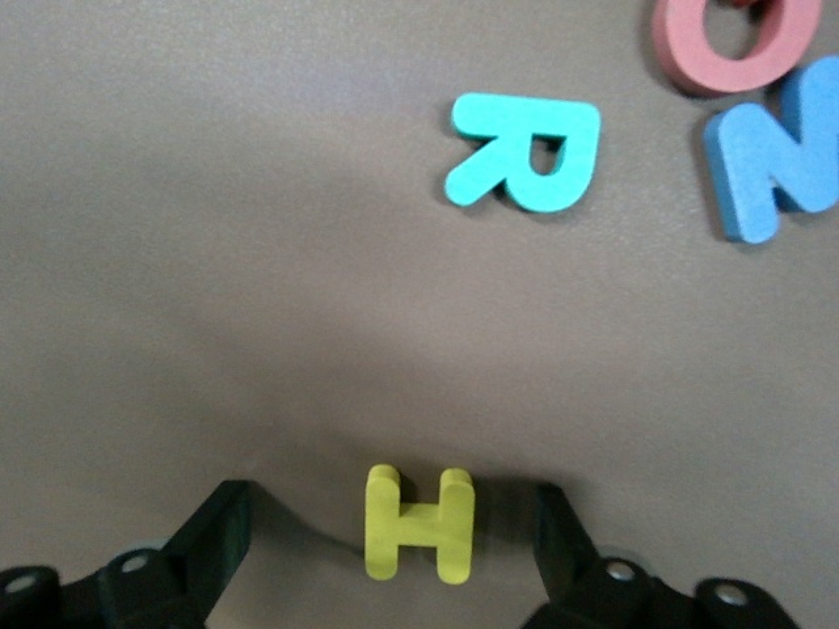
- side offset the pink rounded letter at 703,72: right 7.3 cm
